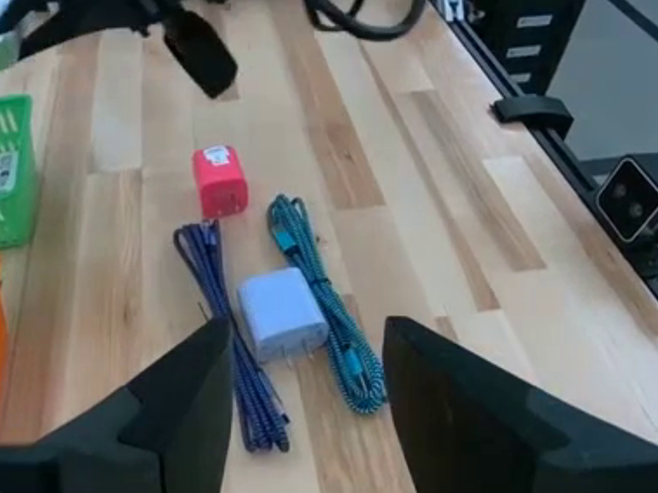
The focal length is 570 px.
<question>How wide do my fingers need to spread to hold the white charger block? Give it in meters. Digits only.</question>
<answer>0.041</answer>
